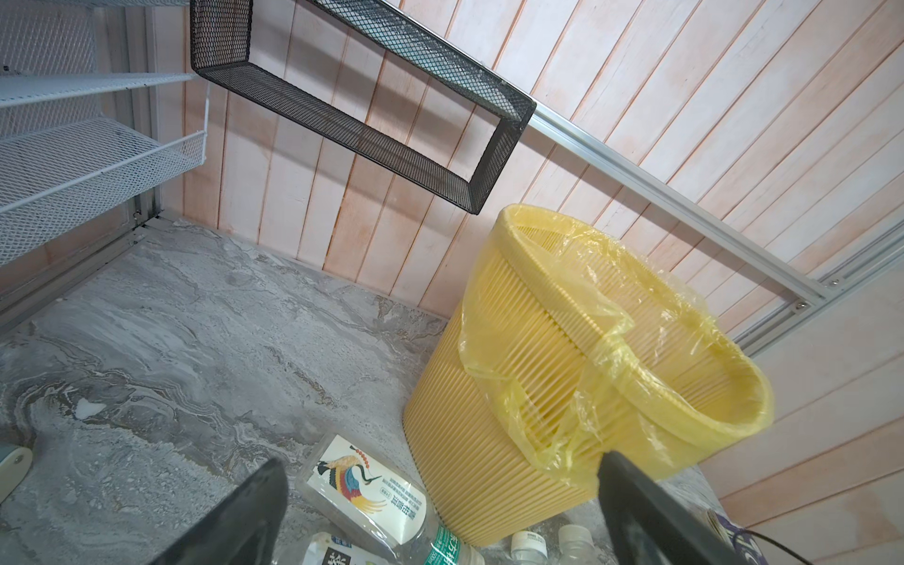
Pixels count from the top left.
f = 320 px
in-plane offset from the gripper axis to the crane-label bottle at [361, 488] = left: 75 mm / down: 206 mm
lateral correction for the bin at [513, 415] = right
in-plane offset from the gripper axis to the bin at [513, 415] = right: 61 mm / down: 114 mm
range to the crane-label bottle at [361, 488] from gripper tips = 256 mm
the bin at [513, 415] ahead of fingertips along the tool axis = 128 mm
